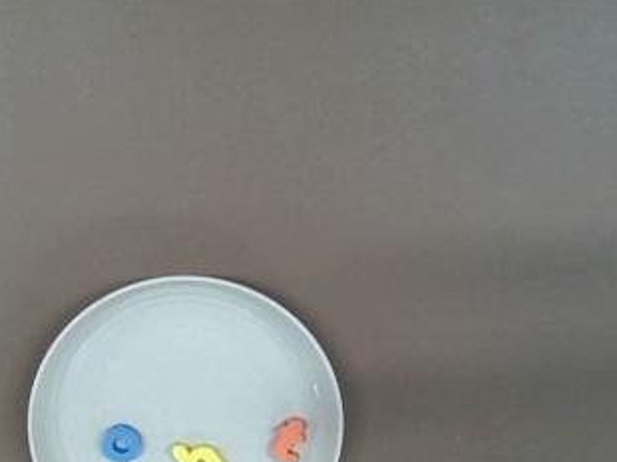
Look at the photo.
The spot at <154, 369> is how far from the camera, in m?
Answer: 0.481 m
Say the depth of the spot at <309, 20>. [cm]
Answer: 47.0 cm
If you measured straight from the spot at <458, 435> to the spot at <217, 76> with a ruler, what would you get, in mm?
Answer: 279 mm
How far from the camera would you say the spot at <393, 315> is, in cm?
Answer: 50.0 cm
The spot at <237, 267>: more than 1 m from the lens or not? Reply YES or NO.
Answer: NO
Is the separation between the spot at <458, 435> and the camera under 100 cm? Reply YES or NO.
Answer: YES
